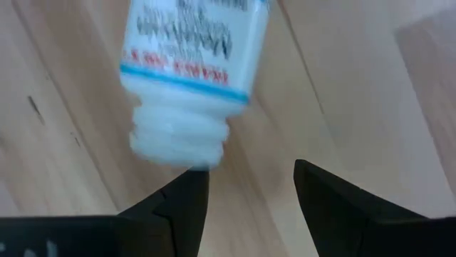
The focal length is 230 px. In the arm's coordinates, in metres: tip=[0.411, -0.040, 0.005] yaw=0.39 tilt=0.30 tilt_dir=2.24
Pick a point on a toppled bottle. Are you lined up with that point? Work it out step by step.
Toppled bottle: at (193, 65)
Spot straight below the gripper: (251, 167)
Gap right in the picture ≈ -0.019 m
Gap up in the picture ≈ 0.043 m
Picture right, in the arm's axes = (cos(yaw), sin(yaw)) = (cos(0.39), sin(0.39)) = (0.925, 0.380)
Picture up, in the arm's axes = (-sin(yaw), cos(yaw)) = (-0.380, 0.925)
Move = gap right * picture right + gap up * picture up = -0.019 * (0.925, 0.380) + 0.043 * (-0.380, 0.925) = (-0.034, 0.033) m
New position = tip + move = (0.411, -0.040) + (-0.034, 0.033) = (0.377, -0.007) m
Length of the move = sqrt((-0.034)^2 + 0.033^2) = 0.047 m
Lined up (within 0.02 m)? 0.047 >= 0.02, so no
